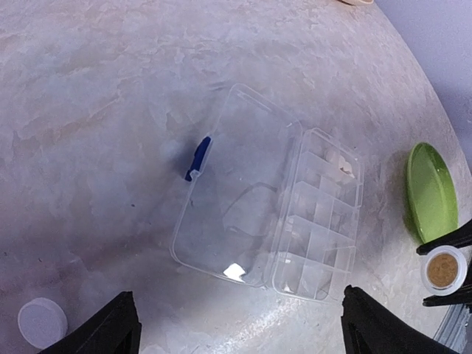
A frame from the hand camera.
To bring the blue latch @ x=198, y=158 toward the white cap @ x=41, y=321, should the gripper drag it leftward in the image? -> yes
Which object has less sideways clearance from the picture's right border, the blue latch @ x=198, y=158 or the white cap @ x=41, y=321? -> the blue latch
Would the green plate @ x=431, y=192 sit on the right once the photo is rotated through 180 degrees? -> no
